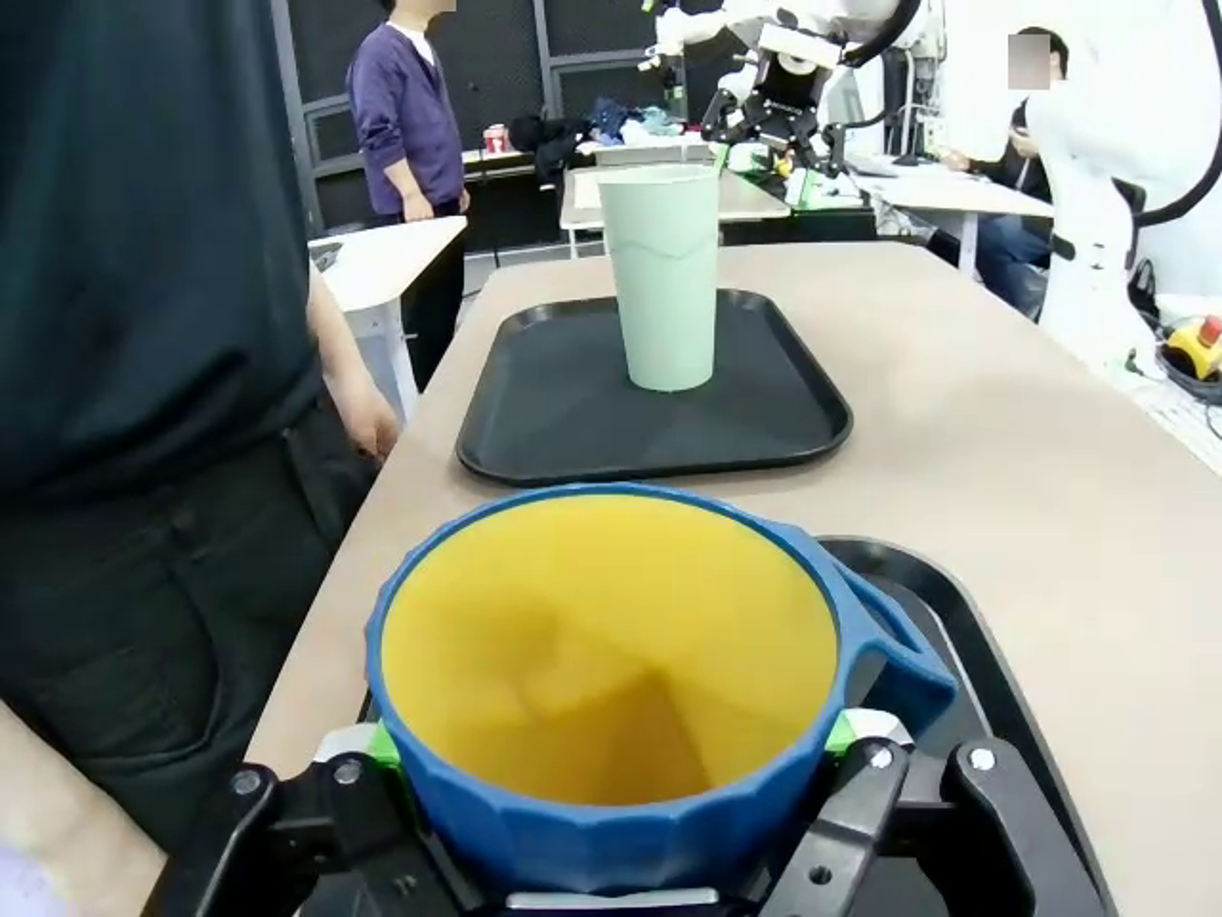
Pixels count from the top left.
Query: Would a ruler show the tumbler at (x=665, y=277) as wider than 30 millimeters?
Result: yes
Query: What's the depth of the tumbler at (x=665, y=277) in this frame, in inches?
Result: 18.5 inches
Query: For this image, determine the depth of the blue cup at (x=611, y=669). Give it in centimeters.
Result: 14.8 centimeters
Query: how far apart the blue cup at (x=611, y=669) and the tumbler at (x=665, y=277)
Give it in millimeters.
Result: 370 millimeters
